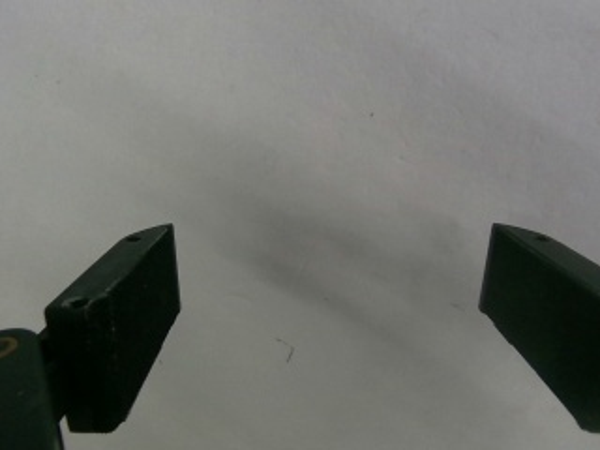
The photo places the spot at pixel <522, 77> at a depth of 11 centimeters.
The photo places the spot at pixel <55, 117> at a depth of 13 centimeters.
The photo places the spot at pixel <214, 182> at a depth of 12 centimeters.
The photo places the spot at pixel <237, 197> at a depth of 12 centimeters.
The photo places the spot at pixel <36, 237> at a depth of 14 centimeters.
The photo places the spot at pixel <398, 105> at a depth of 11 centimeters.
